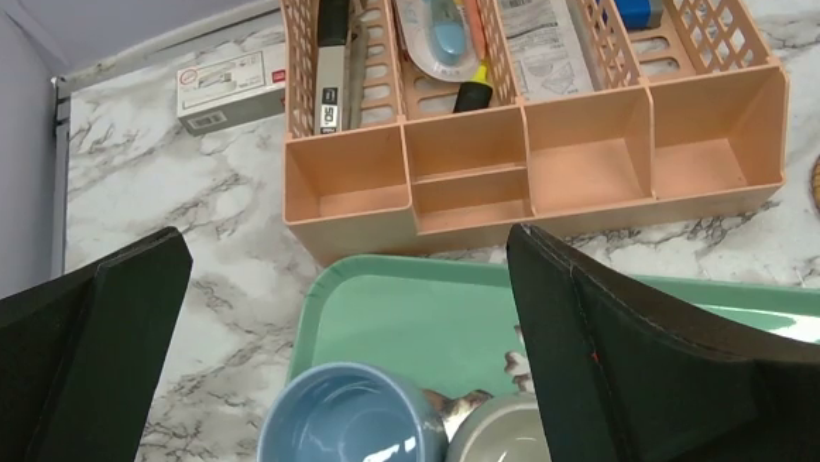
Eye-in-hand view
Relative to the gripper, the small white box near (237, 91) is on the left.
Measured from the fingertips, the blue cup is twenty-seven centimetres away.
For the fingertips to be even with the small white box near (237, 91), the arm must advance twenty-eight centimetres.
